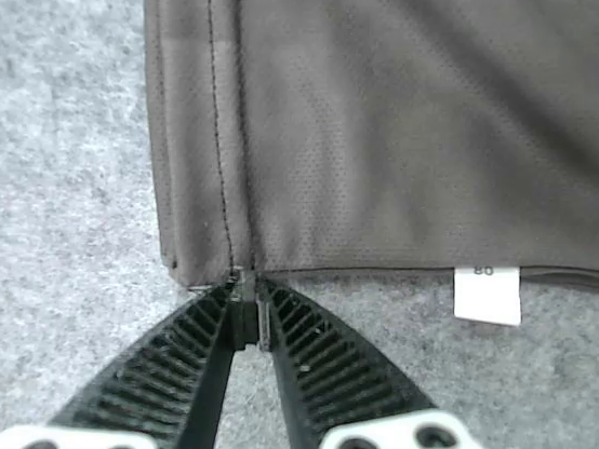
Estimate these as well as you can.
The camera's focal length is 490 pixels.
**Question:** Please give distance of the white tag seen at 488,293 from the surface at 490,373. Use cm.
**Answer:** roughly 2.4 cm

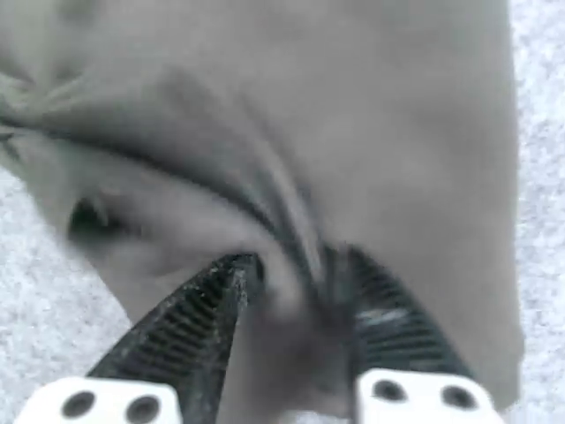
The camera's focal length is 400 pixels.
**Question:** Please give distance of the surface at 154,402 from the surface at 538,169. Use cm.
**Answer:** roughly 13.5 cm

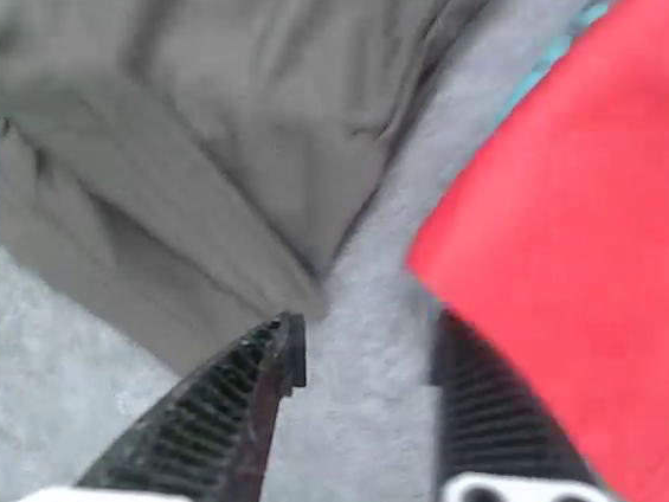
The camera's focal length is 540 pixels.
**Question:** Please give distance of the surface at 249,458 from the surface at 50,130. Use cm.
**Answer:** roughly 14.3 cm

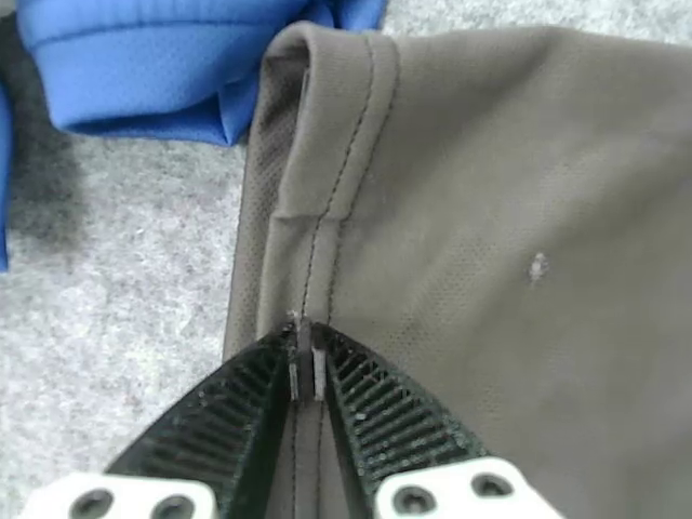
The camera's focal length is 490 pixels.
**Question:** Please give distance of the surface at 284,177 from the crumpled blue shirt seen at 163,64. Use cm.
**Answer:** roughly 3.5 cm

